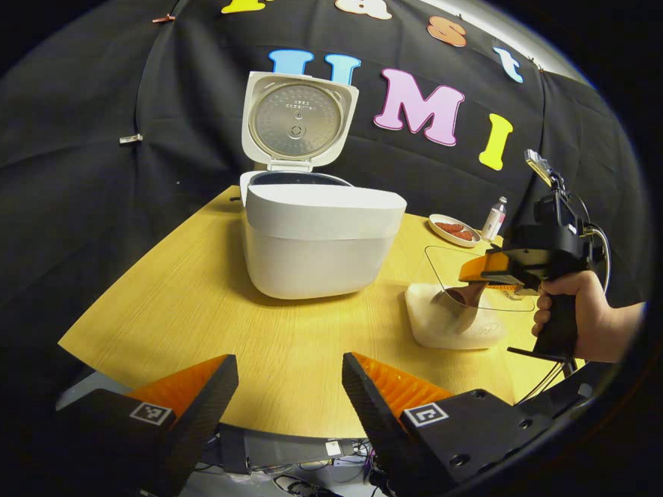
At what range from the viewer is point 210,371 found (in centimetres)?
10.3

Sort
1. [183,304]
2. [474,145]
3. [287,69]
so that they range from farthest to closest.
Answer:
[474,145]
[287,69]
[183,304]

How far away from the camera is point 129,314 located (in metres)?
0.247

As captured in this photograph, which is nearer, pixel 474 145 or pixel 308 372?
pixel 308 372

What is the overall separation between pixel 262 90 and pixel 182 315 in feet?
1.575

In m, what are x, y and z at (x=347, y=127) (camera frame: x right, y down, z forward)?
(0.047, -0.303, 0.476)

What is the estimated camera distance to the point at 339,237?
0.983 feet

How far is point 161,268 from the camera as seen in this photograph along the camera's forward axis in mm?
353

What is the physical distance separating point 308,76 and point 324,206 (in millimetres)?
369

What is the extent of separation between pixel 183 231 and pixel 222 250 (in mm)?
138

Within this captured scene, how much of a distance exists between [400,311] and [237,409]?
0.306m

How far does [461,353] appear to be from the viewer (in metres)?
0.323

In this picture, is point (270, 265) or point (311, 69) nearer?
point (270, 265)

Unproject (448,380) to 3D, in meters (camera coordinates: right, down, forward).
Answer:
(0.184, 0.214, 0.274)

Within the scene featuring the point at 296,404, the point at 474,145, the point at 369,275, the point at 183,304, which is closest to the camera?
the point at 296,404

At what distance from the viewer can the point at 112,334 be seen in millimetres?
206

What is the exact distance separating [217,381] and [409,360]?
0.291 m

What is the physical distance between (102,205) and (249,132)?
62.5cm

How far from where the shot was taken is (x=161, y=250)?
39.7 cm

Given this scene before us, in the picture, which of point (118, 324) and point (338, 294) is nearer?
point (118, 324)

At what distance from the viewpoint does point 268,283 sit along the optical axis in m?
0.326

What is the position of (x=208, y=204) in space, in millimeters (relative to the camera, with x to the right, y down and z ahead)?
(-358, -150, 633)

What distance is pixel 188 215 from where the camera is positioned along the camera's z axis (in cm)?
86.0
